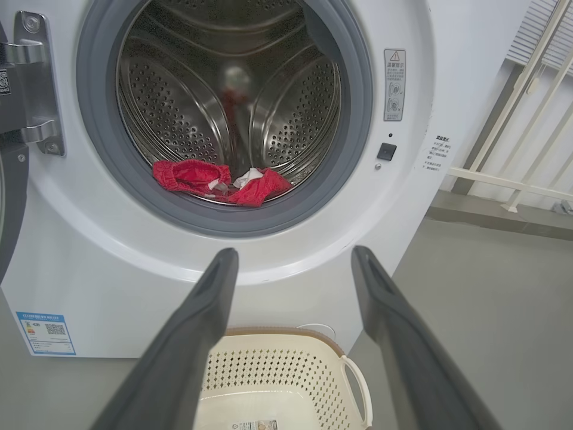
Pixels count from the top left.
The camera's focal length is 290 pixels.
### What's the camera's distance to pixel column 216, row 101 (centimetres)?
60.6 cm

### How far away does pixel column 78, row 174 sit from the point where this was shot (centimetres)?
35.1 cm

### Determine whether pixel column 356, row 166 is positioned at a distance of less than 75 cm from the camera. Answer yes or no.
Yes

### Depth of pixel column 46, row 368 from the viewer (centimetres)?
49.7 cm

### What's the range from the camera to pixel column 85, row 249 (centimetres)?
38.6 cm

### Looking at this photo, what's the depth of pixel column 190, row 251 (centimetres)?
43.5 cm

